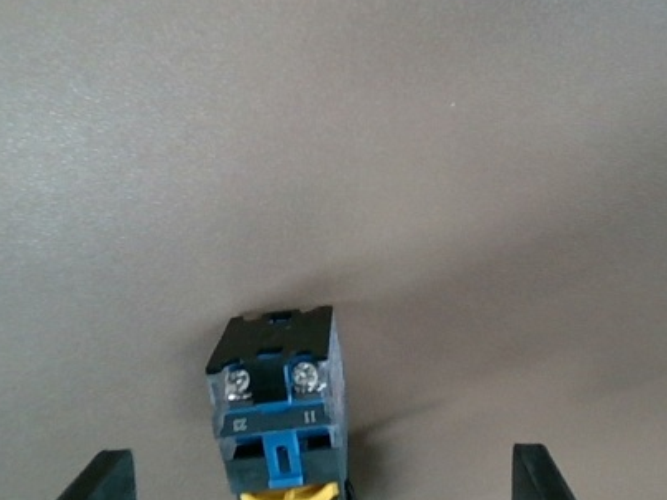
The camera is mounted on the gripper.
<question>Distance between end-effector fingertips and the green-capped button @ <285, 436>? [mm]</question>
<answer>24 mm.</answer>
